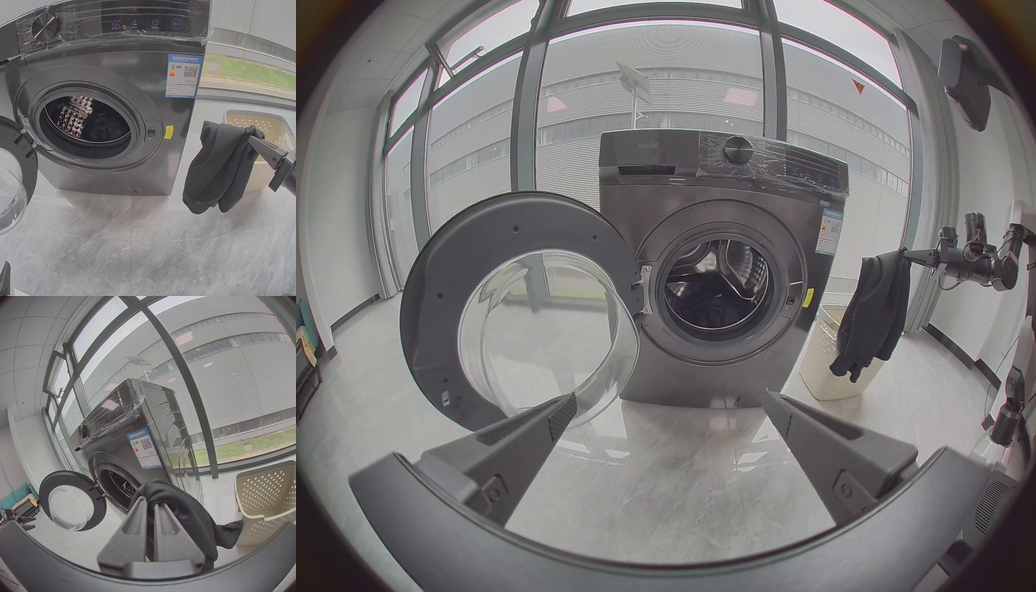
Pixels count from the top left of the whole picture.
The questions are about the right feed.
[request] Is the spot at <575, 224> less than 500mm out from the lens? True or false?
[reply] True
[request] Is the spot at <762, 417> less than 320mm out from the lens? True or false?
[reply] False
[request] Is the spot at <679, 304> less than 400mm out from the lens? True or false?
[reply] False
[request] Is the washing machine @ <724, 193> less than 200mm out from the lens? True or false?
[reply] False
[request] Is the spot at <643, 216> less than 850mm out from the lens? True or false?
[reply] True
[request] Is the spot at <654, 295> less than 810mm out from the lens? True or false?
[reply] True
